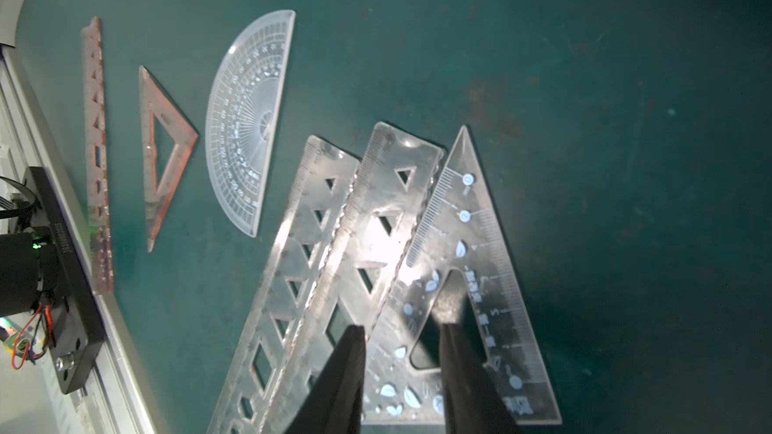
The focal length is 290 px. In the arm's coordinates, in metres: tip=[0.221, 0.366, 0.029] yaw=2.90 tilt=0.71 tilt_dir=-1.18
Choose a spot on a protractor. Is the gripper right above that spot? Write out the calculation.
Protractor: pixel (246, 122)
Where the gripper would land: (426, 329)
Offset right in the picture: about -0.104 m
Offset up in the picture: about 0.086 m
Picture right, in the arm's axes = (cos(yaw), sin(yaw)) = (cos(2.90), sin(2.90)) = (-0.971, 0.239)
Picture up, in the arm's axes = (-sin(yaw), cos(yaw)) = (-0.239, -0.971)
Move = offset right * picture right + offset up * picture up = -0.104 * (-0.971, 0.239) + 0.086 * (-0.239, -0.971) = (0.080, -0.108) m
New position = tip + move = (0.221, 0.366) + (0.080, -0.108) = (0.301, 0.258) m
Length of the move = sqrt(0.080^2 + (-0.108)^2) = 0.134 m
Lined up (within 0.02 m)? 0.134 >= 0.02, so no
